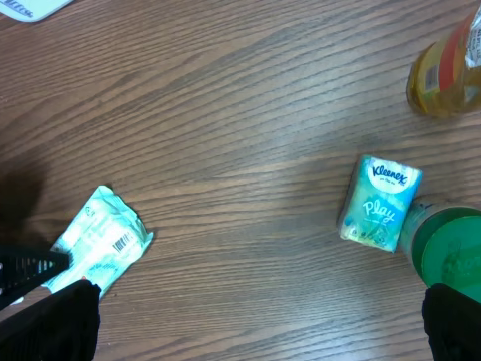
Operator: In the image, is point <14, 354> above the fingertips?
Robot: No.
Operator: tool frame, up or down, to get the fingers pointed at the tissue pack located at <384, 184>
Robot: Down.
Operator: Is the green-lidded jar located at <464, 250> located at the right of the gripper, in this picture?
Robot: Yes.
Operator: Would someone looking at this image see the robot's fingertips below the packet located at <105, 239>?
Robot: Yes.
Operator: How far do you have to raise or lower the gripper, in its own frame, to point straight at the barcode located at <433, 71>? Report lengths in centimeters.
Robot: 4.6 centimeters up.
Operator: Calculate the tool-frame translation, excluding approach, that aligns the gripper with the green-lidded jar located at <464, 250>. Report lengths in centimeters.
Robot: 12.9 centimeters right, 6.1 centimeters down.
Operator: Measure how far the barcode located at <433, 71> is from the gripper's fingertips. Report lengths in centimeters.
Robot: 20.0 centimeters.
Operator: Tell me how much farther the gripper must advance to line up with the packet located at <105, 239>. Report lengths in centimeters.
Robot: 20.5 centimeters.
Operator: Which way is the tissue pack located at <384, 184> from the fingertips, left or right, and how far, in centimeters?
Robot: 9.3 centimeters right.
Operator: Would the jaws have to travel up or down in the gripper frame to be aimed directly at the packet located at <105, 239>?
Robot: Down.
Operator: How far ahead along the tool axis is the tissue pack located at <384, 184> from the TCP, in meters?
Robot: 0.169 meters.
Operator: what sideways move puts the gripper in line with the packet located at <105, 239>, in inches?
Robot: 6.7 inches left.
